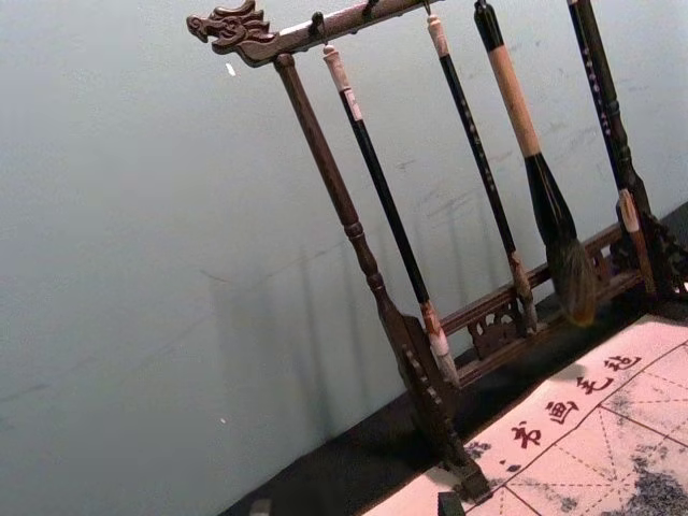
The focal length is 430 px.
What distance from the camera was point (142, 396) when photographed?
35.8 centimetres

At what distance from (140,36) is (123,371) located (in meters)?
0.274

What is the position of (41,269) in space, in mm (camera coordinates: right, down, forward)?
(-237, 14, 327)

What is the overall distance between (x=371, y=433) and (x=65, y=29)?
0.389 metres

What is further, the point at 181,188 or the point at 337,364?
the point at 337,364

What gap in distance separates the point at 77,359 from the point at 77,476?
0.099m

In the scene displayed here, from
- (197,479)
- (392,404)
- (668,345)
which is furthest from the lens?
(197,479)

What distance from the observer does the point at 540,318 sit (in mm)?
346

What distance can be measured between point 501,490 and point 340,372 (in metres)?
0.202

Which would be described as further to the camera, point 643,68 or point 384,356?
point 643,68

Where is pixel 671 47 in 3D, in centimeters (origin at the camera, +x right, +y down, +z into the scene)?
(40.0, -25.0, 51.6)

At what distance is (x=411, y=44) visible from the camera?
40.5 centimetres

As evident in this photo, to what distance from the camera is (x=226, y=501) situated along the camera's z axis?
0.384m

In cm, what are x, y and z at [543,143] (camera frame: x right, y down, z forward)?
(21.8, -11.9, 46.4)

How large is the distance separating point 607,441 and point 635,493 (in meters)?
0.032

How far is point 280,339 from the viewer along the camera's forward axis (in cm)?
39.2

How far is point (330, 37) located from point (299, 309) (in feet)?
0.761

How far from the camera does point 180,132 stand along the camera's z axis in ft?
1.148

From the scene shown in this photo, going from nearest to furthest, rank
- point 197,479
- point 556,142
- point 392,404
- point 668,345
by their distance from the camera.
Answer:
point 668,345 < point 392,404 < point 197,479 < point 556,142

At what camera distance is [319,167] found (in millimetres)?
265

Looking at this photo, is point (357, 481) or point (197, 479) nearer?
point (357, 481)

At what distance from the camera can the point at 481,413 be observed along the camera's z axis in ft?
0.985

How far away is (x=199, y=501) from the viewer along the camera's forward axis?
0.377 metres
